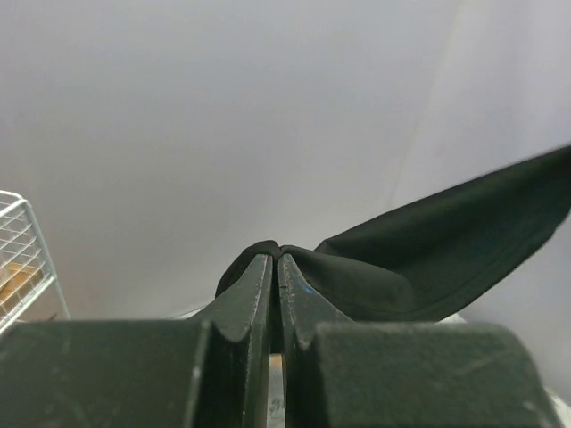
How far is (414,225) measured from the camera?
1.033ft

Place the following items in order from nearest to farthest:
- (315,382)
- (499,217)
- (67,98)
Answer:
(315,382) < (499,217) < (67,98)

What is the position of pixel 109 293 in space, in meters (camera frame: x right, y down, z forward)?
(-0.313, 0.142, 0.644)

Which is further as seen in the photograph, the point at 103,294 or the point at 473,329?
the point at 103,294

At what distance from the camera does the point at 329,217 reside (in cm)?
90.3

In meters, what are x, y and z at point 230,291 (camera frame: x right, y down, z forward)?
(-0.013, 0.021, 0.099)

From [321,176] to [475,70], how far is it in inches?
15.40

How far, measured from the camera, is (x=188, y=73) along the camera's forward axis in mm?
527

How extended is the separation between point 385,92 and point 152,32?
1.700 ft

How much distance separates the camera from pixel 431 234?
12.43 inches

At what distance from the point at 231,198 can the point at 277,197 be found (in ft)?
0.380

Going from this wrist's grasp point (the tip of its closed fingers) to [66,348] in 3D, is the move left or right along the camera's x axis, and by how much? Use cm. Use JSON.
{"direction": "left", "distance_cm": 1.8}

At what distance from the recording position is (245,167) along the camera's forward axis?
0.675m

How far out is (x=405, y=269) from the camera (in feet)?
1.045

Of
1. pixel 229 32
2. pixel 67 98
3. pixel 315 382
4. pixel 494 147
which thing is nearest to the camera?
pixel 315 382

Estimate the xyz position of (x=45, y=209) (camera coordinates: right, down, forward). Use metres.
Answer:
(-0.341, -0.012, 0.506)

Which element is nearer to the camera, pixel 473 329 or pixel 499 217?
pixel 473 329

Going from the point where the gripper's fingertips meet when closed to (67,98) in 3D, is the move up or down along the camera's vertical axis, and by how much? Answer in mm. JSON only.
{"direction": "up", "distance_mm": 174}

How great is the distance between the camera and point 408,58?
76.3cm

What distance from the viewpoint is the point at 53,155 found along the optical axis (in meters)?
0.477

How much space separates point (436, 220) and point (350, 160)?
21.10 inches

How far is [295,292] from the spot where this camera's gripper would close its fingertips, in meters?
0.053

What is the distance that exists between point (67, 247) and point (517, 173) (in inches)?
23.97

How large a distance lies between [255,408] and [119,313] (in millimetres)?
703

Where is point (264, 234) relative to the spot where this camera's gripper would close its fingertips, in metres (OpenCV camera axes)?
(-0.030, 0.022, 0.650)

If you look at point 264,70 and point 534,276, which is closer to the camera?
point 264,70

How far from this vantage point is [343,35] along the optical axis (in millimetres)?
645
